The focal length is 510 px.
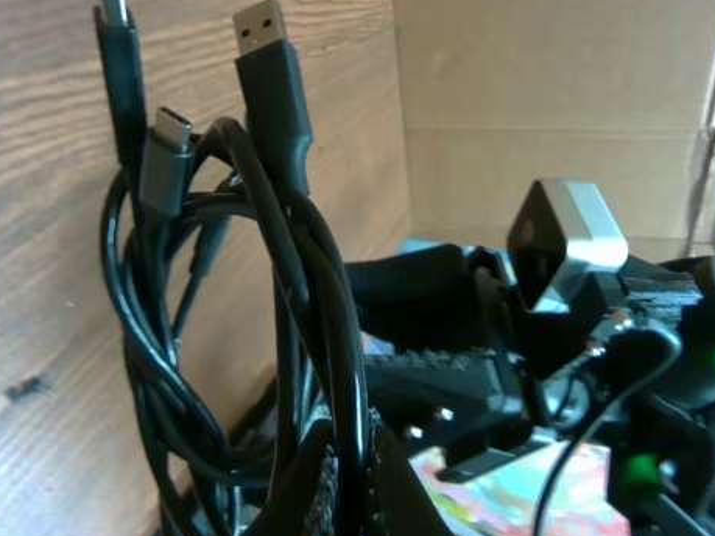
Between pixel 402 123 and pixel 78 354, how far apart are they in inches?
24.68

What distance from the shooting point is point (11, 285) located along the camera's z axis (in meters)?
0.305

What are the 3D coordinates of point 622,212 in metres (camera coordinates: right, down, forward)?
(0.407, -0.085, 0.775)

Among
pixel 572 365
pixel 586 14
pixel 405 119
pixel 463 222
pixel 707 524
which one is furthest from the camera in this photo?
pixel 463 222

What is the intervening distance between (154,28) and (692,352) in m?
0.398

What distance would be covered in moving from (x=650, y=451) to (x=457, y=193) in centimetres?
64.6

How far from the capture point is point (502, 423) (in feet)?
0.670

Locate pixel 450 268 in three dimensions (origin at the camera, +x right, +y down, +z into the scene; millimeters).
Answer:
(43, 0, 236)

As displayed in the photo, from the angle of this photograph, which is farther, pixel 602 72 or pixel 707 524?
pixel 602 72

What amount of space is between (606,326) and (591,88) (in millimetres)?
634

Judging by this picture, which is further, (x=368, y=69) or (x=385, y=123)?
(x=385, y=123)

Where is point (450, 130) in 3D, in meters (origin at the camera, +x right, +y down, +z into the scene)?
(0.150, -0.222, 0.812)

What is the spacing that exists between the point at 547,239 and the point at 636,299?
0.129 feet

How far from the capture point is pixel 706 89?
0.648 m

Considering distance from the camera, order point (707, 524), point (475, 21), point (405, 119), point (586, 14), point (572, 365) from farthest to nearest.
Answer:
point (405, 119) > point (475, 21) > point (586, 14) > point (707, 524) > point (572, 365)

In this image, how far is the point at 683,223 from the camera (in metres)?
0.748

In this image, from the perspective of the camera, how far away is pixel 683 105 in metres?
0.668

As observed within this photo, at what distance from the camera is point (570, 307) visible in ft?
0.639

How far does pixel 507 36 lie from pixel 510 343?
625 mm

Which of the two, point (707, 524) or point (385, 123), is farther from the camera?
point (385, 123)

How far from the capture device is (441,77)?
0.775 metres

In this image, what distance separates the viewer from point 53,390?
33.9 centimetres

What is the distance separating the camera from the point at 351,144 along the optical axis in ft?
2.237
